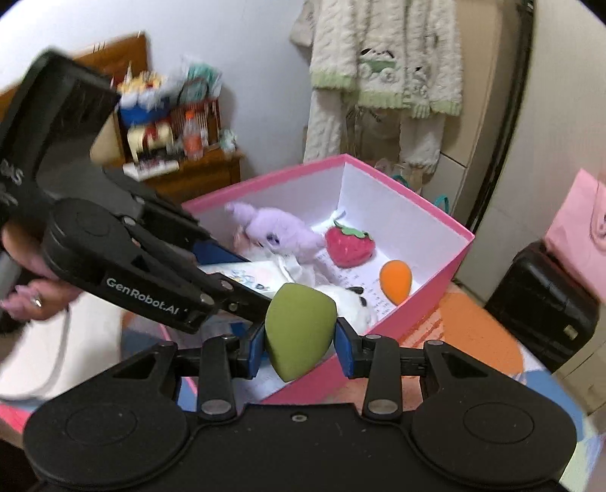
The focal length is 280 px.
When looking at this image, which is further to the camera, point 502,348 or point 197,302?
point 502,348

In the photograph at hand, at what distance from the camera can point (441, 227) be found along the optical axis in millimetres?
277

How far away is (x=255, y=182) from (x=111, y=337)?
0.802 ft

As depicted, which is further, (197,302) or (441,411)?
(197,302)

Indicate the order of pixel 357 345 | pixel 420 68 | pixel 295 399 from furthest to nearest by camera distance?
1. pixel 420 68
2. pixel 295 399
3. pixel 357 345

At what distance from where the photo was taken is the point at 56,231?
3.10 inches

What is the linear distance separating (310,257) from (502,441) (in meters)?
0.235

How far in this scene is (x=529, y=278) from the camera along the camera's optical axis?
1.915 feet

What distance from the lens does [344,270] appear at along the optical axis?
13.86 inches

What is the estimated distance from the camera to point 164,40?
2.617ft

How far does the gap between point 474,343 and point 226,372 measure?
31.5 centimetres

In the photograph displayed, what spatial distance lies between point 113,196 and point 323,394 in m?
0.220

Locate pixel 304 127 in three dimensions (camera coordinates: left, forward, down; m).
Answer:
(-0.032, 1.369, -0.713)

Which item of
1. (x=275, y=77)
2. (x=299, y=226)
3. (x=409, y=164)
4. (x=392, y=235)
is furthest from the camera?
(x=275, y=77)

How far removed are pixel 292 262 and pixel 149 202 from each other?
0.457 feet

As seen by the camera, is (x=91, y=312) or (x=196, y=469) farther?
(x=91, y=312)

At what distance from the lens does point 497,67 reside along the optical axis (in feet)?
2.039

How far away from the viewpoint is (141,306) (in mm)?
105

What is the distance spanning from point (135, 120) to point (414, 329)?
1.091m

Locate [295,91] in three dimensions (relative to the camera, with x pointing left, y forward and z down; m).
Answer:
(0.011, 1.225, -0.860)

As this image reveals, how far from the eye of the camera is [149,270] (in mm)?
112

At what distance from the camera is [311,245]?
0.256 m

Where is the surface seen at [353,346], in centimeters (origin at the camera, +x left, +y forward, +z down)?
(-2.1, 10.6, 3.3)
